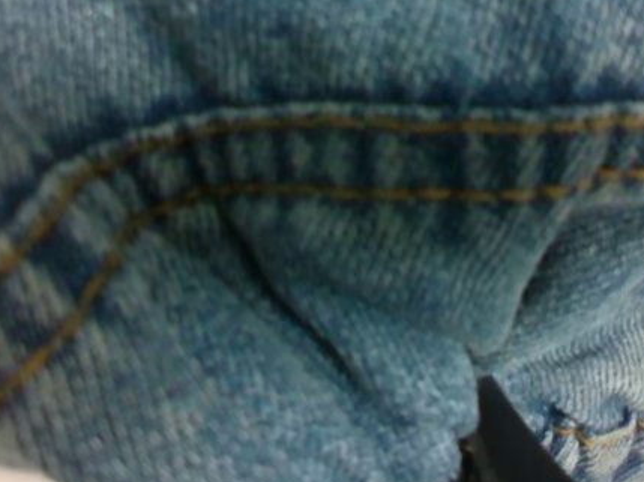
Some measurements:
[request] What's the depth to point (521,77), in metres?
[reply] 0.089 metres
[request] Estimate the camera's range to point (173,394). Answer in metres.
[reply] 0.086 metres
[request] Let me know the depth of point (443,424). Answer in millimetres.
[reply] 88 millimetres
